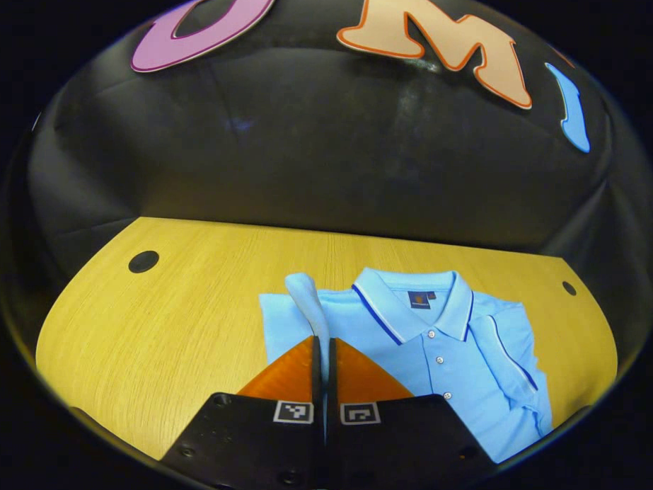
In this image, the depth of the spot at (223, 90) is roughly 19.5 cm.
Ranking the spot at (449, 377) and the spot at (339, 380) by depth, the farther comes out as the spot at (449, 377).
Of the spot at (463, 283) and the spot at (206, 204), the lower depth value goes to the spot at (463, 283).
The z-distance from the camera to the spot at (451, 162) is 27.0 cm.
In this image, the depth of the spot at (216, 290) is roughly 23.6 cm.
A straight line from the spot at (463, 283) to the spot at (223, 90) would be 42.0 cm long.
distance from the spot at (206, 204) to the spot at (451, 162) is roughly 37.1 cm
